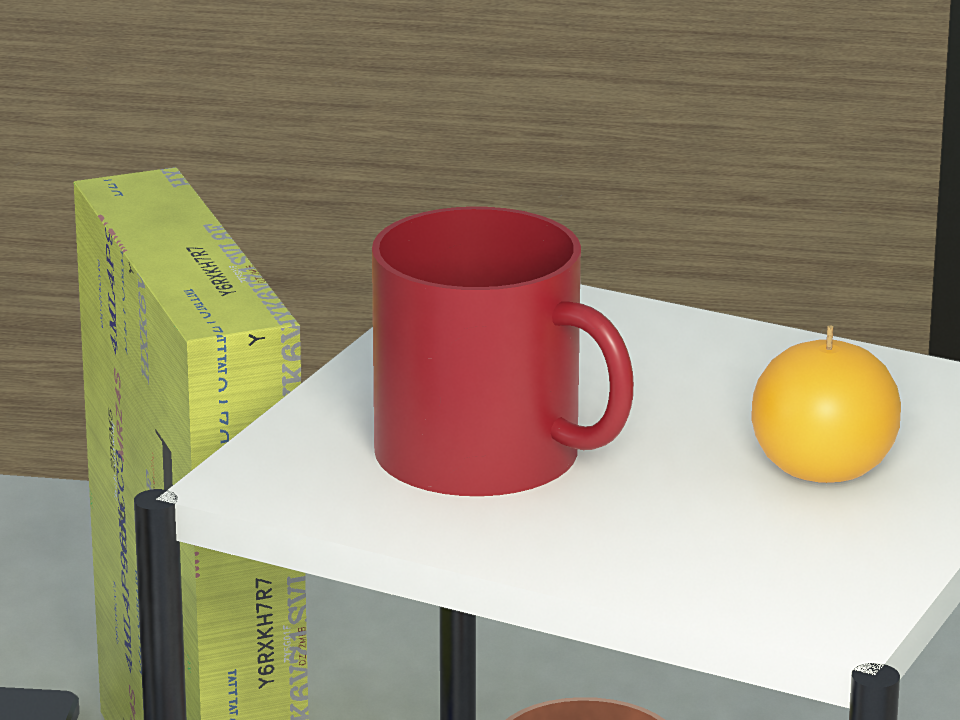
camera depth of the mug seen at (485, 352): 1.44 m
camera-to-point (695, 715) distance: 1.89 m
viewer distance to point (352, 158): 4.70 m
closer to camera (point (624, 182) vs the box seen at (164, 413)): the box seen at (164, 413)
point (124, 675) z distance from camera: 1.82 m
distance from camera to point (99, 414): 1.78 m
